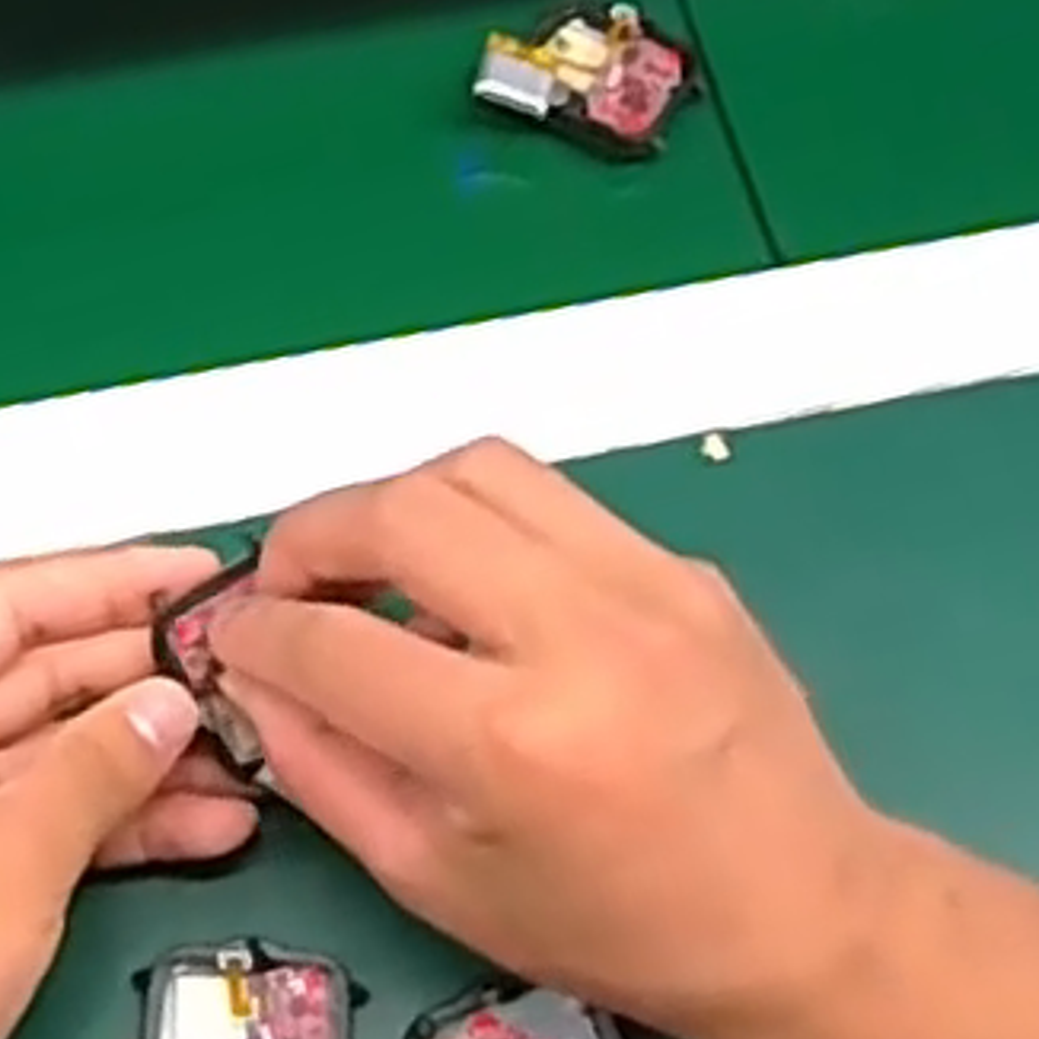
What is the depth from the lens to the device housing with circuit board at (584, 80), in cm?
48.4
